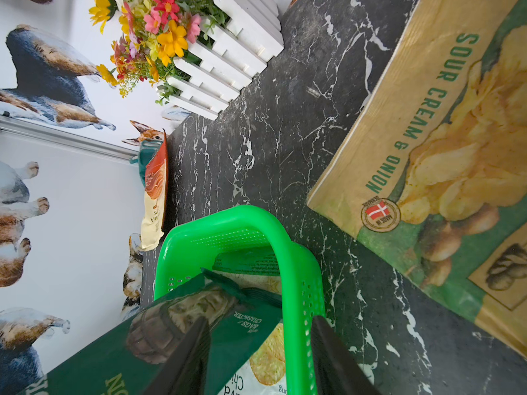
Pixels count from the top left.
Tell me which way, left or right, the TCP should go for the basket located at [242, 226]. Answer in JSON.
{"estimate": "left"}

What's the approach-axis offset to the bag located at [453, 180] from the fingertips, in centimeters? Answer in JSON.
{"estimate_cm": 8.1}

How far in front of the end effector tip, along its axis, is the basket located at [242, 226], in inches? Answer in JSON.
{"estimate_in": 5.0}

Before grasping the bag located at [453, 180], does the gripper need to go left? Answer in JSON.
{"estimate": false}

